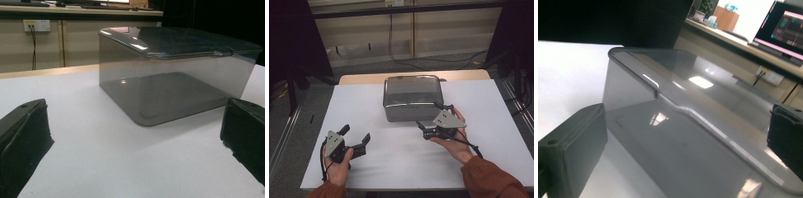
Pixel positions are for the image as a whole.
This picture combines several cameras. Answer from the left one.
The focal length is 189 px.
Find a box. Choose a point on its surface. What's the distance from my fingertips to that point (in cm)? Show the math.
Where the fingertips would meet: at (132, 107), depth: about 11.4 cm
Box: at (174, 72), depth: about 23.0 cm
Forward = object depth - fingertip depth = 23.0 - 11.4 = 11.6 cm
Right of the fingertips: about 6.1 cm
Down from the fingertips: about -3.5 cm
Total distance = sqrt(forward^2 + right^2 + down^2) = sqrt(11.6^2 + 6.1^2 + (-3.5)^2) = 13.6 cm
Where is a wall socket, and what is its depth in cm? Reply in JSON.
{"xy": [37, 25], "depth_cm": 127.8}
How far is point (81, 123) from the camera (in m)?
0.255
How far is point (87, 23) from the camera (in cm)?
148.5
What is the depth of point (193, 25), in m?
1.418
